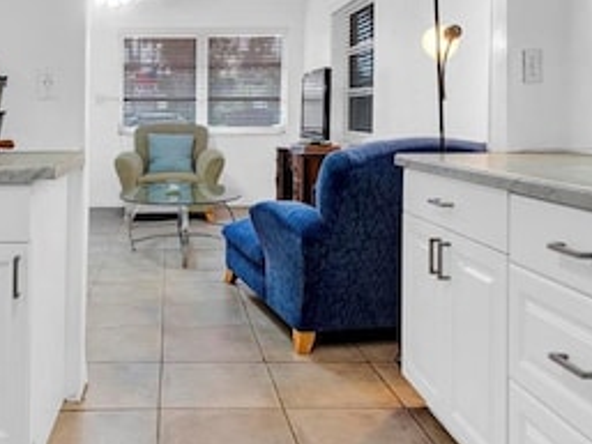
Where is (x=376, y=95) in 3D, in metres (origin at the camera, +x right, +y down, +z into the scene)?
(0.55, -0.94, 4.85)

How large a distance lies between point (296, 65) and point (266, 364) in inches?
192

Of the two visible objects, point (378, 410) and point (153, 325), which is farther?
point (153, 325)

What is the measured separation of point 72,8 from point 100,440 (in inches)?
57.0

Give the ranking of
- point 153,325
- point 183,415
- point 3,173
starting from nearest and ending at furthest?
point 3,173, point 183,415, point 153,325

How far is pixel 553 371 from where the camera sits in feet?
5.05

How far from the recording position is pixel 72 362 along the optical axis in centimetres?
229

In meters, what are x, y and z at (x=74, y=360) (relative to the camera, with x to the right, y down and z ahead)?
(-0.79, 0.48, 2.29)

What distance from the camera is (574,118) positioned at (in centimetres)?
253

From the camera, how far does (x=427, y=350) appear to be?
86.7 inches

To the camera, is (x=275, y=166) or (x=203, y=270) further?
(x=275, y=166)

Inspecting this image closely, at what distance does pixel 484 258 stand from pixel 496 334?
0.60 feet

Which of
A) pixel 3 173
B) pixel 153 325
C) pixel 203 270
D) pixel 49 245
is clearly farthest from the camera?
pixel 203 270

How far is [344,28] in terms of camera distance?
5798 mm

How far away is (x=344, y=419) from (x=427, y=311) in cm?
49

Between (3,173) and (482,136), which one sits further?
(482,136)

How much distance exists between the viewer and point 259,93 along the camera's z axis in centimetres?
716

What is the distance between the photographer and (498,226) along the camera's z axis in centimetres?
172

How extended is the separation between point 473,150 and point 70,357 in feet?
5.49

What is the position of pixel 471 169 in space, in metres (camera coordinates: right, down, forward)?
(0.43, -0.15, 1.80)

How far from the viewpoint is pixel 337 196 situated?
9.12ft

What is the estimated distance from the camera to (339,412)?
7.90ft

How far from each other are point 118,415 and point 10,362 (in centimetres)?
64
